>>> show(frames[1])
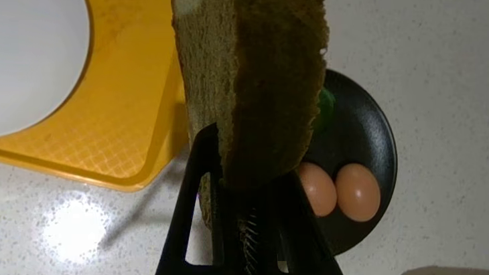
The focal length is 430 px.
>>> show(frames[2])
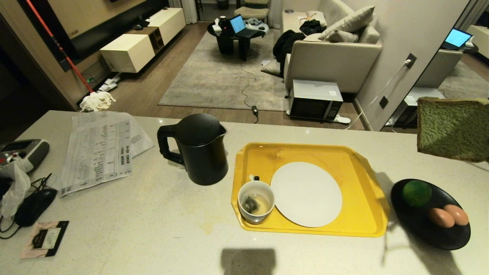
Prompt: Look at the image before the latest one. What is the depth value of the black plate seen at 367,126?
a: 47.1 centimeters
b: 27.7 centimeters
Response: a

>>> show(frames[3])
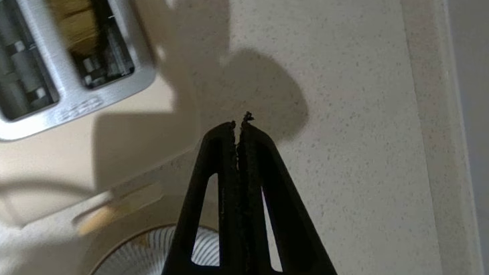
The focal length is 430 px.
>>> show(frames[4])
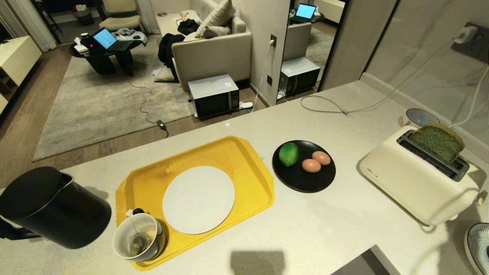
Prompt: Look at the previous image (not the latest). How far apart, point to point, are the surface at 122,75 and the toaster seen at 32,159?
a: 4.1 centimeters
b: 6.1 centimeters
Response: b

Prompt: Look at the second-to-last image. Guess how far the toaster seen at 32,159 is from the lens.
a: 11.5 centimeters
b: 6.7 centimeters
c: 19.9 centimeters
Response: c

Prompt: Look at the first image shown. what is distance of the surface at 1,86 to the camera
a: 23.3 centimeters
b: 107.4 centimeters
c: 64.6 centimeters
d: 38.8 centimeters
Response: d

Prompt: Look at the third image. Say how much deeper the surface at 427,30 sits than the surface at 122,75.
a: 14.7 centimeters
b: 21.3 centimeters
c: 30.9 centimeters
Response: c

